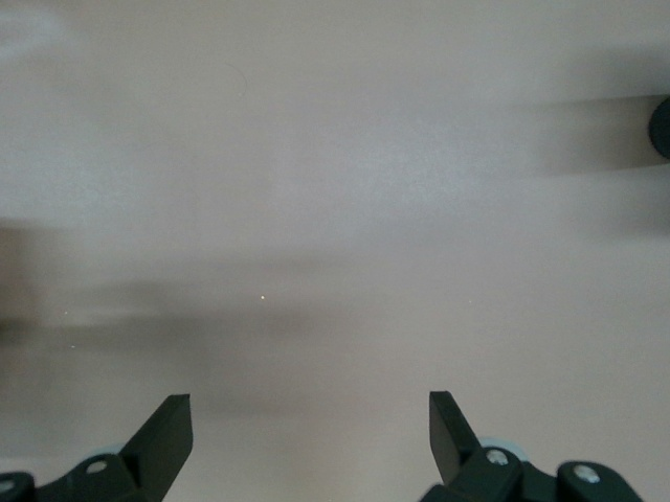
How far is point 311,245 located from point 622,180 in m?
0.453

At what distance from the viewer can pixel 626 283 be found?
1.914 ft

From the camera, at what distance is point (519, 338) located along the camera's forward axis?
59.8 cm

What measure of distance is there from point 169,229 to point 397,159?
0.352m

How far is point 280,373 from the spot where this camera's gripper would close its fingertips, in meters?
0.479

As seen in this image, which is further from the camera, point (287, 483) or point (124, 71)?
point (287, 483)

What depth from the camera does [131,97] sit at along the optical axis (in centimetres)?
58.6

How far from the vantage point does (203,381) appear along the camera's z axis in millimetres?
626

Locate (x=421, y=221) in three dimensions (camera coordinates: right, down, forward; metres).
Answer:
(0.121, -0.046, 0.587)

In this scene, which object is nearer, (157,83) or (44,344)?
(157,83)

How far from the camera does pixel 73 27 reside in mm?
579

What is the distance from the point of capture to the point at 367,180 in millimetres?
585

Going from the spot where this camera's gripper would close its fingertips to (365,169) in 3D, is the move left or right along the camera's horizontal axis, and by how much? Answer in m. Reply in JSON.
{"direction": "right", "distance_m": 0.051}

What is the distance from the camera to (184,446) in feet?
0.473

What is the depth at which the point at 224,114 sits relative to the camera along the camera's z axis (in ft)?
1.913

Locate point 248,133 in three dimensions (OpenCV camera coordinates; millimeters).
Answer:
(-129, -173, 584)

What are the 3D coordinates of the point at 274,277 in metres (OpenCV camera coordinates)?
(-0.094, 0.037, 0.605)

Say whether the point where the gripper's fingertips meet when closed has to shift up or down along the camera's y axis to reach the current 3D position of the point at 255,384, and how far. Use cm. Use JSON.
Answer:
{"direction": "down", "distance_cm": 14.3}

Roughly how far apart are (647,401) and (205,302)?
0.679m

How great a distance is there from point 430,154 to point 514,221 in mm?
155

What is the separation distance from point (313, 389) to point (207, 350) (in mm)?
173

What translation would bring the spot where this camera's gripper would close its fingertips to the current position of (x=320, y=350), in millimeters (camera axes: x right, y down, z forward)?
(-15, 89, 449)

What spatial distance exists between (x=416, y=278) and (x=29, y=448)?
67.5 cm

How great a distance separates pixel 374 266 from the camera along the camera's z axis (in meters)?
0.597

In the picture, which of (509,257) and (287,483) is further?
(287,483)
